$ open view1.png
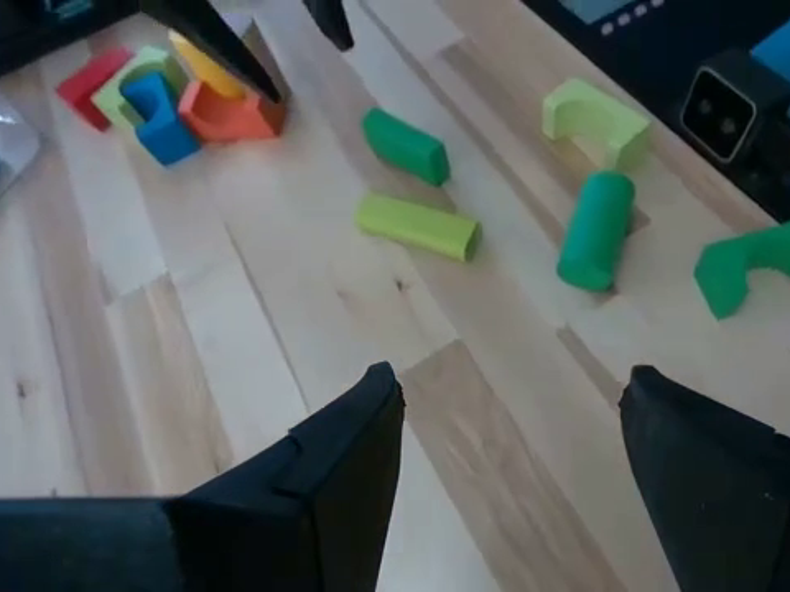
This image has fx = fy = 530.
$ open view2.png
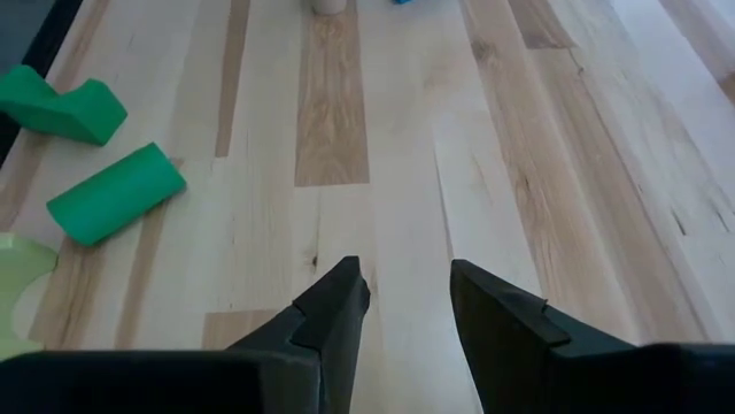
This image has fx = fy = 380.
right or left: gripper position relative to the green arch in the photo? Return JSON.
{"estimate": "right"}
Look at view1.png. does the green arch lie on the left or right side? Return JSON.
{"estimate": "right"}
